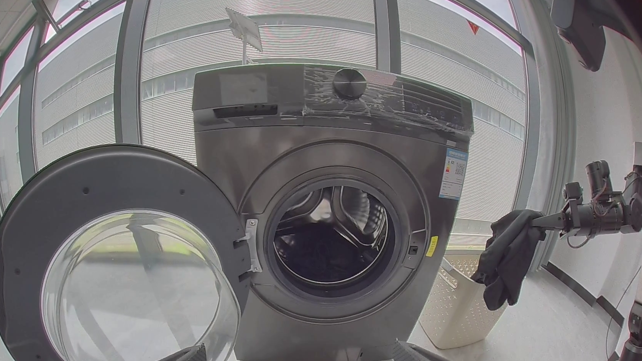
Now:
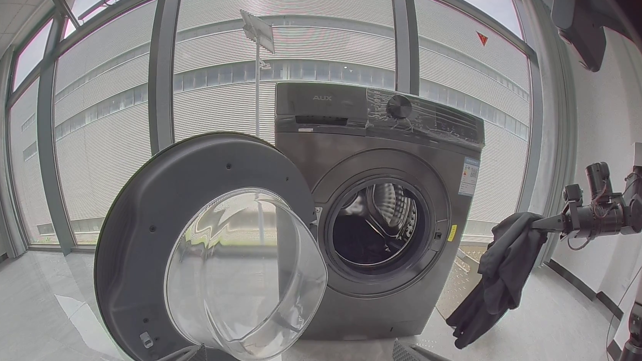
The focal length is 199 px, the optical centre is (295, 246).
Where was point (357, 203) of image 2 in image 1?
[324, 208]
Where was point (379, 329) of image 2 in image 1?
[347, 353]
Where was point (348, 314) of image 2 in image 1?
[306, 338]
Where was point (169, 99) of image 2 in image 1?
[136, 104]
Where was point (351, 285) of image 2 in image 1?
[306, 308]
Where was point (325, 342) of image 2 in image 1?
out of view
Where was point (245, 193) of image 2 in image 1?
[117, 218]
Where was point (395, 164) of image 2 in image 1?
[350, 161]
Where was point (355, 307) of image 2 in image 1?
[313, 331]
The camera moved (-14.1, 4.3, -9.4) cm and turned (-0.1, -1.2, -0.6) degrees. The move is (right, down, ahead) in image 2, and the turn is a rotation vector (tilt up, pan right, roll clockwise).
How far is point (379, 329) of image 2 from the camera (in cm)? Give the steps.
In image 1: (347, 353)
Lens distortion: too large to triangulate
Depth by eye ≈ 69.7 cm
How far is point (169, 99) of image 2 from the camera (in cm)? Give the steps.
In image 1: (136, 104)
Lens distortion: too large to triangulate
Depth by eye ≈ 93.5 cm
